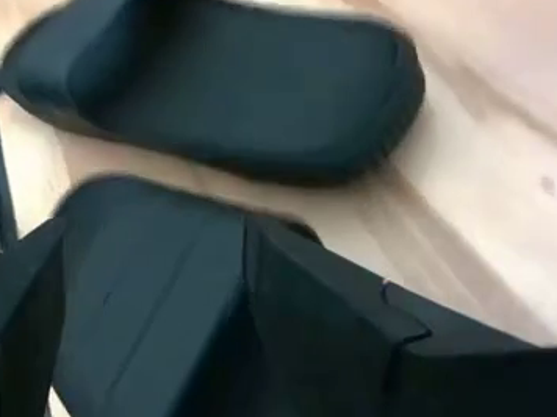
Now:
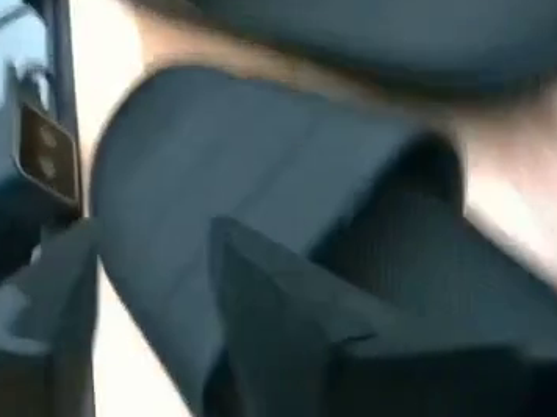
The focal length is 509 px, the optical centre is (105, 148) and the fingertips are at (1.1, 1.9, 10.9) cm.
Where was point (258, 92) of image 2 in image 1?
[166, 194]
